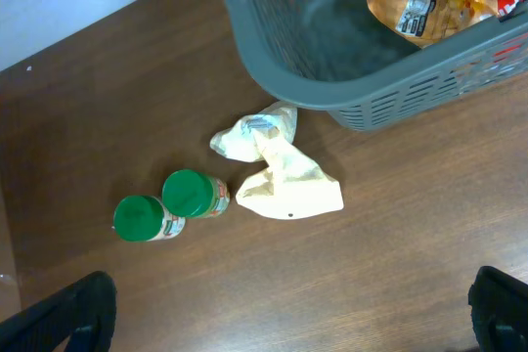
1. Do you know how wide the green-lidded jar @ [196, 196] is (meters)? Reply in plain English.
About 0.062 m across.
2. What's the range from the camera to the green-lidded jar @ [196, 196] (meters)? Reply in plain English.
Close to 0.430 m.
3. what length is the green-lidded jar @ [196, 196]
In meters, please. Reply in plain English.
around 0.096 m
